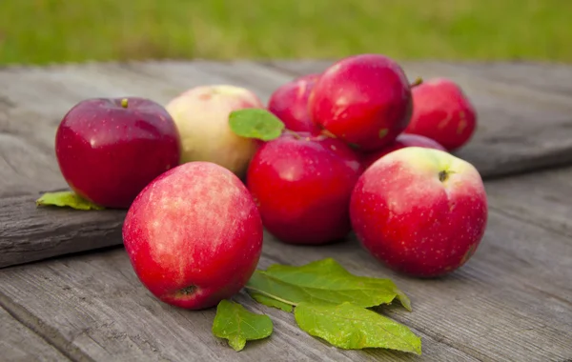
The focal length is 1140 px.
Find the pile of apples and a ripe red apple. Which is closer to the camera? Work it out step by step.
Pile of apples: at (280, 180), depth ≈ 60.0 cm
Ripe red apple: at (194, 235), depth ≈ 51.6 cm
Compare the depths: 51.6 < 60.0
Closer to the camera: ripe red apple
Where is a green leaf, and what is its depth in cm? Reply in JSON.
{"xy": [324, 285], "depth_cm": 55.3}
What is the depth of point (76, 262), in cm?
56.9
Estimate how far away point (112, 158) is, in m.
0.592
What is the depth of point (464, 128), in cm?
72.7
